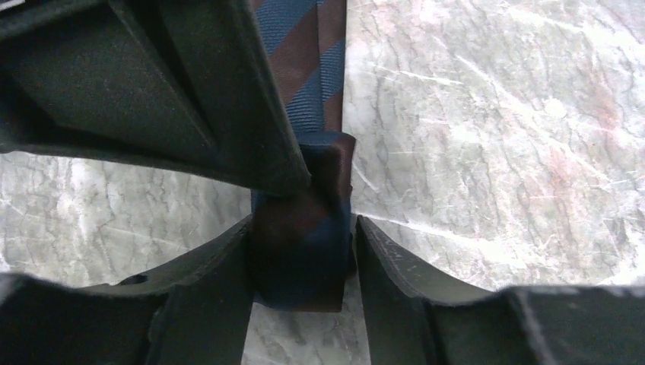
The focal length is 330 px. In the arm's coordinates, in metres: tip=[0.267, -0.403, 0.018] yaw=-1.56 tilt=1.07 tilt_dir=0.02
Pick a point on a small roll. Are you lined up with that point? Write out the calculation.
Small roll: at (303, 255)
Going straight down, the gripper lands at: (308, 223)
Error right in the image ~ 0.000 m
Error up in the image ~ -0.014 m
Image right, in the arm's axes = (cos(yaw), sin(yaw)) = (cos(-1.56), sin(-1.56)) = (0.011, -1.000)
Image up, in the arm's axes = (-sin(yaw), cos(yaw)) = (1.000, 0.011)
Move = error right * image right + error up * image up = 0.000 * (0.011, -1.000) + (-0.014) * (1.000, 0.011) = (-0.014, 0.000) m
New position = tip + move = (0.267, -0.403) + (-0.014, 0.000) = (0.253, -0.403) m
Length of the move = sqrt((-0.014)**2 + 0.000**2) = 0.014 m
Lined up (within 0.02 m)? 0.014 < 0.02, so yes
